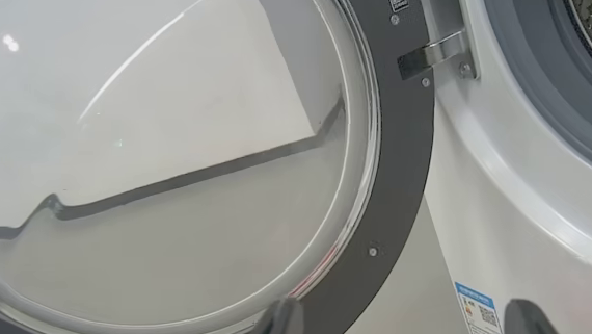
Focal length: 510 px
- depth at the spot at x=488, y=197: 0.453 m.
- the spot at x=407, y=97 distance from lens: 0.400 m.
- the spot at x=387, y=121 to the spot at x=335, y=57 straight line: 0.060 m.
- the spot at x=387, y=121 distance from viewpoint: 0.392 m.
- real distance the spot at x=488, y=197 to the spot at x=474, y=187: 0.017 m.
